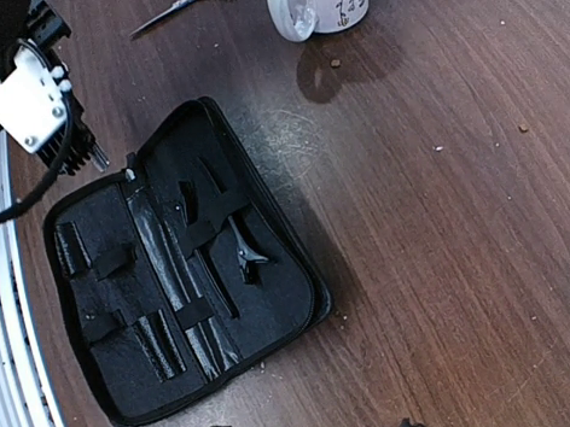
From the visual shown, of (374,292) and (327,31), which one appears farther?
(327,31)

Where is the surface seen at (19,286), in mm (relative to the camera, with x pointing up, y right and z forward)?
(-74, -280, 365)

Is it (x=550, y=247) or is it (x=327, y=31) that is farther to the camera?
(x=327, y=31)

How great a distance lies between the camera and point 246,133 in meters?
0.364

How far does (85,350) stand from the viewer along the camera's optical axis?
30.2cm

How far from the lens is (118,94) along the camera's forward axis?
41.4 cm

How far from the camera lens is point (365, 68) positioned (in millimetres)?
365

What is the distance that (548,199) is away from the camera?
0.963ft

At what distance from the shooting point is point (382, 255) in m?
0.307

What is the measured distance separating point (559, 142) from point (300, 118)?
9.39 inches

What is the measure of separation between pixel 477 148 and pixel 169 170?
10.50 inches

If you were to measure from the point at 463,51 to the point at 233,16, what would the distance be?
0.247 m

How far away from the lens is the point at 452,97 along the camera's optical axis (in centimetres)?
33.9

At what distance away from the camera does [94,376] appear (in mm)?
293

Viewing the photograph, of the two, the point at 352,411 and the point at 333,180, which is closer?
the point at 352,411

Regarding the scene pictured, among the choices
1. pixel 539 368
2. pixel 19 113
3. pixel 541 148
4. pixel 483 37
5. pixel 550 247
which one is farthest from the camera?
pixel 483 37

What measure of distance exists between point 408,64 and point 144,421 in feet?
1.268

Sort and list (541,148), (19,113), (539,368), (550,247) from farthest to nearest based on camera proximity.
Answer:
(541,148)
(550,247)
(539,368)
(19,113)

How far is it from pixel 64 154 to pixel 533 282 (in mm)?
344

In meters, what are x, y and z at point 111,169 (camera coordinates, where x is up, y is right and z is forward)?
(0.044, -0.172, 0.381)

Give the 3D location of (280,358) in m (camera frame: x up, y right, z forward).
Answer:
(-0.110, -0.004, 0.296)

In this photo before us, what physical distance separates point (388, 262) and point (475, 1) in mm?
305

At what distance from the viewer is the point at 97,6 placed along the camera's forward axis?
0.485 m
